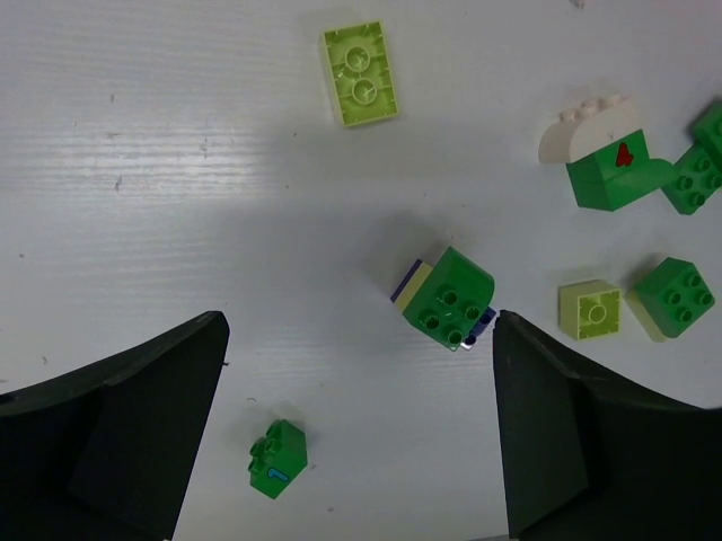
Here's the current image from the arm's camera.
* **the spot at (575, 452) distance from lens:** 7.7 cm
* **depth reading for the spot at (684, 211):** 29.8 cm
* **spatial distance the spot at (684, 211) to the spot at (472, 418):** 20.3 cm
